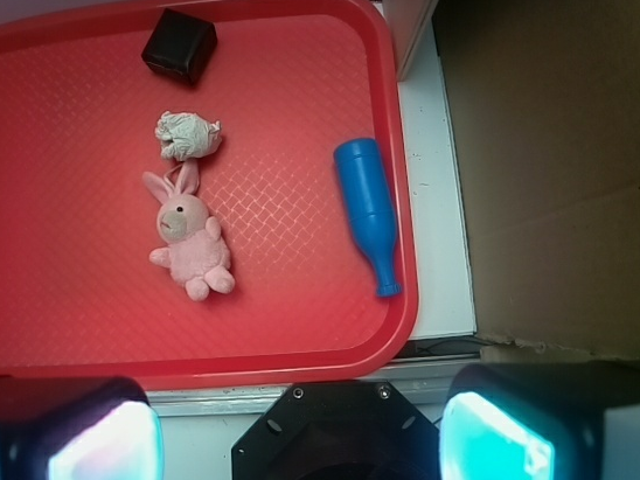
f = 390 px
### Point to a red tray, then give the depth in cm.
(x=392, y=314), 27.3 centimetres

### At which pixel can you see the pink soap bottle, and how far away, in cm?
This photo doesn't show any pink soap bottle.

### So how far away from us is the surface at (x=88, y=195) in this picture? (Unit: cm) Tell me briefly.
28.0 centimetres or so.

### From the camera's point of view, how much farther is the surface at (x=293, y=158) than the pink plush bunny near (x=189, y=237)? (Unit: cm) Tell me briefly.
By about 4.5 centimetres.

### Could you estimate how far the surface at (x=567, y=264) is from the camera? (Unit: cm) Tell me briefly.
18.6 centimetres, roughly.

